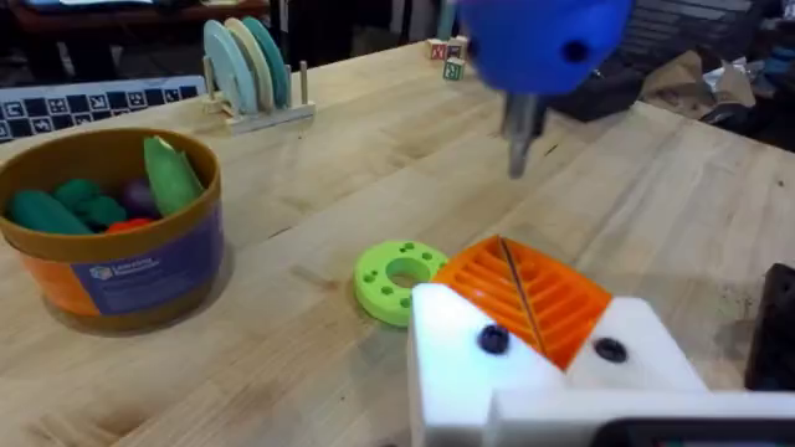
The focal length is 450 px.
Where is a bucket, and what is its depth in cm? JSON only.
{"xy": [126, 279], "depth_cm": 28.7}
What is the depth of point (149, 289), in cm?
30.1
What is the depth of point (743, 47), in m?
1.533
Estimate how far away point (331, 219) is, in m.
0.460
